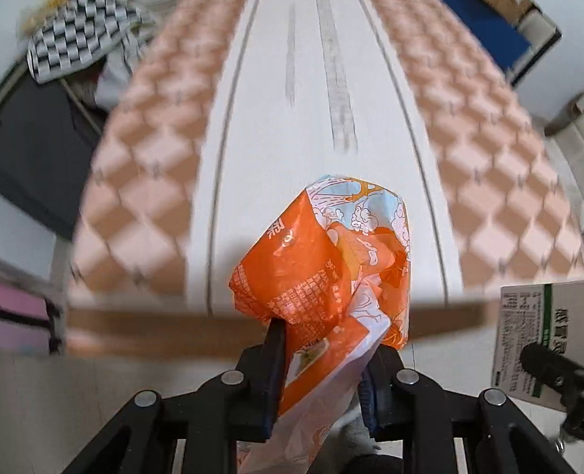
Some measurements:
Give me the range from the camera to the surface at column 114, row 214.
11.3 inches
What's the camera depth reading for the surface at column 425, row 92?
14.3 inches
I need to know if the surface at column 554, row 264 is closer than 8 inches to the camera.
no
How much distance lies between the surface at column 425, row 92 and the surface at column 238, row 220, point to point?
13.0 inches
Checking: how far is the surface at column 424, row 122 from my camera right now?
13.4 inches
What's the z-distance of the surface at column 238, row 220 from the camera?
11.3 inches
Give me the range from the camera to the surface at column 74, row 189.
32.6 inches
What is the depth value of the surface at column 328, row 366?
3.5 inches
